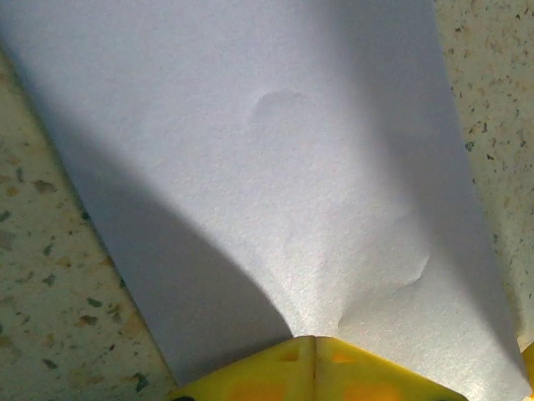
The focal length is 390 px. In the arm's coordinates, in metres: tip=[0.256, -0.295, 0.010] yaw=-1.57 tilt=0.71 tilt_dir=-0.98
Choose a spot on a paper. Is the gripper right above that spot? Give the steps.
Paper: pixel (256, 139)
Going straight down, the gripper lands at: (310, 356)
Gap right in the picture ~ -0.015 m
Gap up in the picture ~ 0.052 m
Picture right, in the arm's axes = (cos(yaw), sin(yaw)) = (cos(-1.57), sin(-1.57)) = (0.001, -1.000)
Picture up, in the arm's axes = (-sin(yaw), cos(yaw)) = (1.000, 0.001)
Move = gap right * picture right + gap up * picture up = -0.015 * (0.001, -1.000) + 0.052 * (1.000, 0.001) = (0.052, 0.015) m
Target = tip + move = (0.256, -0.295) + (0.052, 0.015) = (0.308, -0.280) m
Length of the move = sqrt(0.052**2 + 0.015**2) = 0.054 m
Lined up (within 0.02 m)? 0.054 >= 0.02, so no
